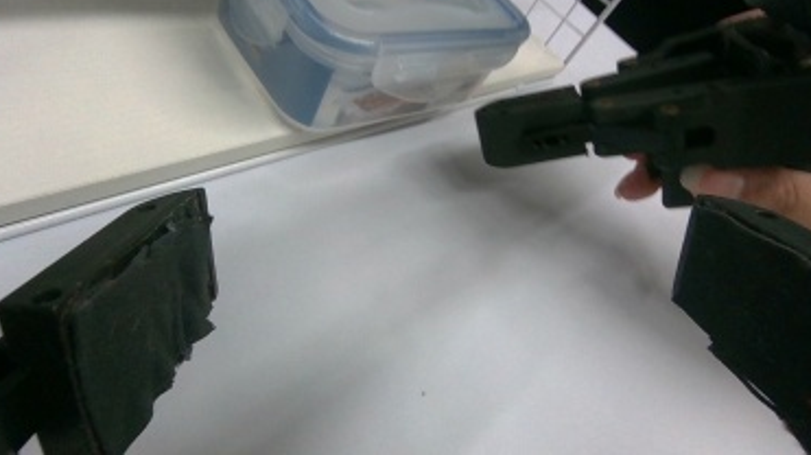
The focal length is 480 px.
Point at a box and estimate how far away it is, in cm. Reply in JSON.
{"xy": [374, 18], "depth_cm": 16.9}
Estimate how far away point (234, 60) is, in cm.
20.0
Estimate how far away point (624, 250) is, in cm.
26.0
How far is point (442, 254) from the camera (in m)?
0.20
